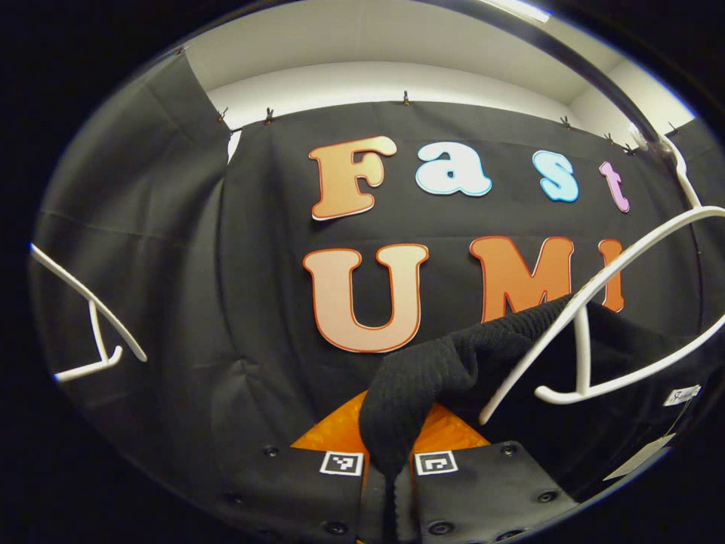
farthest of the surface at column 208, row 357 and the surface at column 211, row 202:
the surface at column 211, row 202
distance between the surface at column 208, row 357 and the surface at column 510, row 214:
103.9 cm
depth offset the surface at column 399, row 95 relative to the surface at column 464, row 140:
10.8 cm
